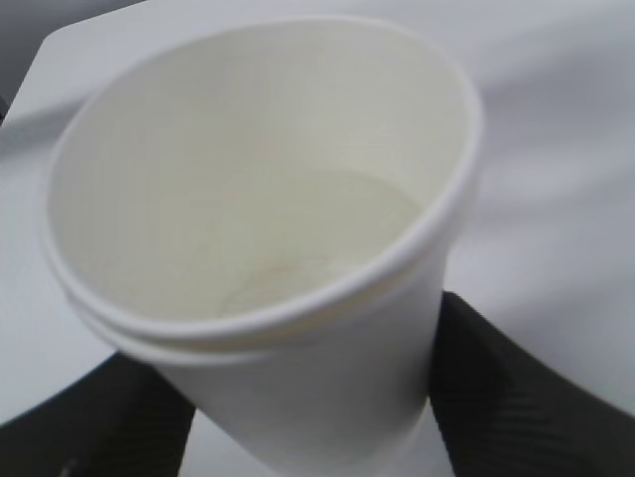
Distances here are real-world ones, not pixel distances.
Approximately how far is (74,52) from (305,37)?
595mm

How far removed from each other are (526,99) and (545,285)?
0.155m

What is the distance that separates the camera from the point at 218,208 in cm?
12.6

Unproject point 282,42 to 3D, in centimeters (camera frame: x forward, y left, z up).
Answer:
(10.4, 0.8, 3.8)

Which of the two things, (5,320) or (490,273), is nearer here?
(490,273)

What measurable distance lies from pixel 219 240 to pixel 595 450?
9.4cm

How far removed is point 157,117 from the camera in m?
0.106

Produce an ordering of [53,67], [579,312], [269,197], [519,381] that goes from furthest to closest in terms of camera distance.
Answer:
1. [53,67]
2. [579,312]
3. [269,197]
4. [519,381]

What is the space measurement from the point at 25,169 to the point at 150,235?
0.368 meters

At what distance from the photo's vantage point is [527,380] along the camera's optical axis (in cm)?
8.0

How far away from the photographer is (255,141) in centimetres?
12.0

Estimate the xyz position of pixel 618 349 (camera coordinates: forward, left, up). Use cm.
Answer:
(19.5, -11.9, -5.1)

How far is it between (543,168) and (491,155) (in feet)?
0.098

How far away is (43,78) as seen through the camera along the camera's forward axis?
55.3 cm

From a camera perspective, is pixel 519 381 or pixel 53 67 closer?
pixel 519 381

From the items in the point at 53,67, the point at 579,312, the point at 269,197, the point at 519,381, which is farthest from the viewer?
the point at 53,67

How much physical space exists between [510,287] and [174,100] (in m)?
0.178

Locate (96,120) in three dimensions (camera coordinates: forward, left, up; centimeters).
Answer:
(9.5, 4.3, 1.9)

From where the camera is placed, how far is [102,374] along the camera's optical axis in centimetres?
8.4

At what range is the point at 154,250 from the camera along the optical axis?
0.110 m

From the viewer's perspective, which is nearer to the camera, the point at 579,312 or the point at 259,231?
the point at 259,231

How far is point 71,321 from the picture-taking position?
27.3cm

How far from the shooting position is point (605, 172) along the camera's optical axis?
10.44 inches
